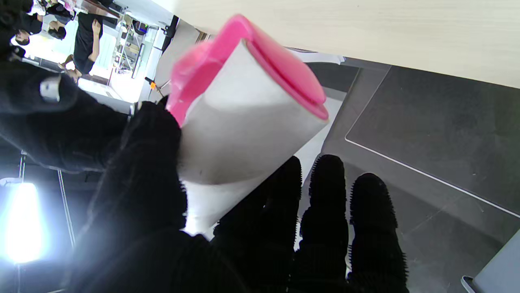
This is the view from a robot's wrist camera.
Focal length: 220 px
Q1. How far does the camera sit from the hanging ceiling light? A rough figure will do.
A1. ~234 cm

